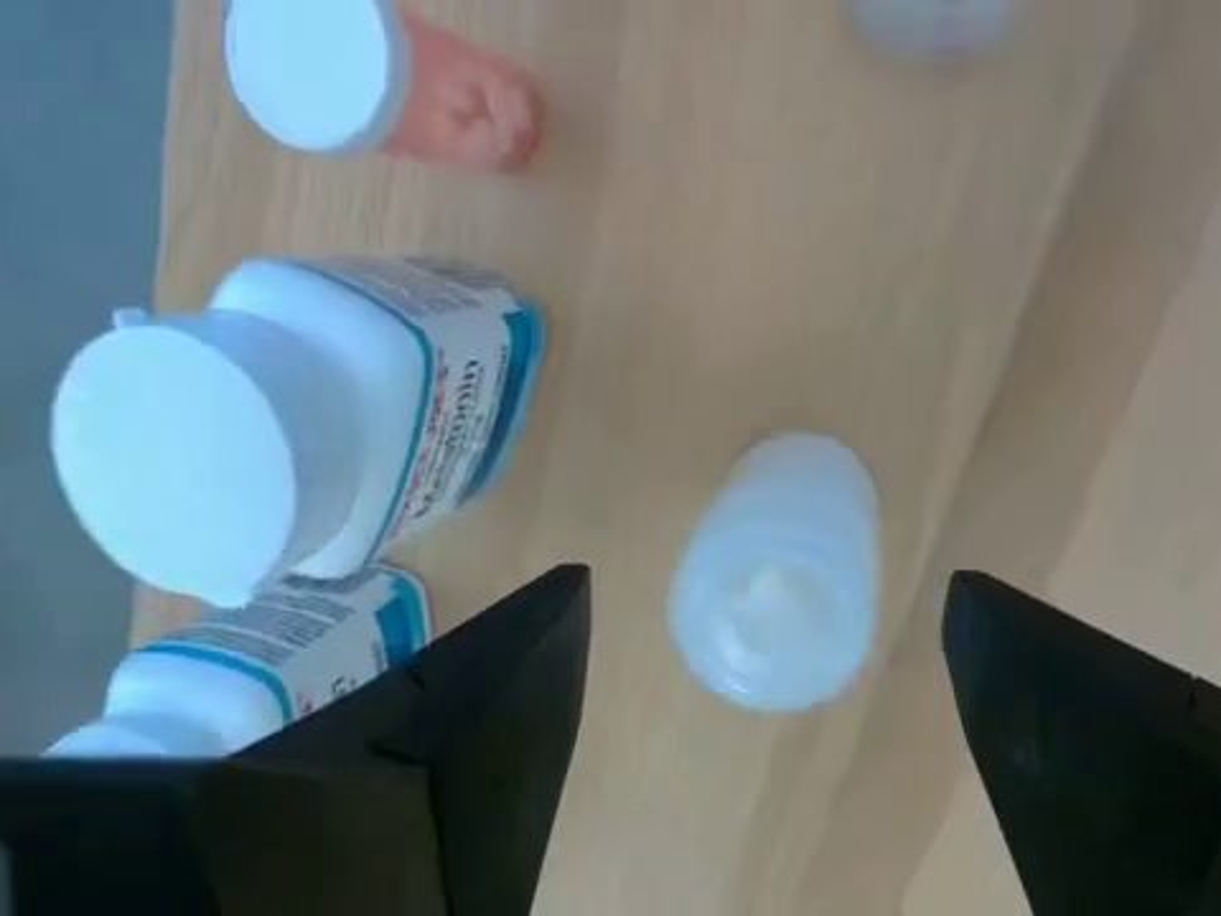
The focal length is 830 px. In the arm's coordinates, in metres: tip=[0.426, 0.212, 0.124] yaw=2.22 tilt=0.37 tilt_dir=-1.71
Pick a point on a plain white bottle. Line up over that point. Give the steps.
Plain white bottle: at (772, 573)
Spot straight below the gripper: (801, 569)
Error right in the picture ≈ -0.005 m
Error up in the picture ≈ -0.001 m
Picture right, in the arm's axes = (cos(yaw), sin(yaw)) = (cos(2.22), sin(2.22)) = (-0.605, 0.797)
Picture up, in the arm's axes = (-sin(yaw), cos(yaw)) = (-0.797, -0.605)
Move = error right × picture right + error up × picture up = -0.005 × (-0.605, 0.797) + (-0.001) × (-0.797, -0.605) = (0.004, -0.003) m
Goal = tip + move = (0.426, 0.212) + (0.004, -0.003) = (0.430, 0.209) m
Distance to move = √(0.004² + (-0.003)²) = 0.005 m
Already lined up (within 0.02 m)? 0.005 < 0.02, so yes
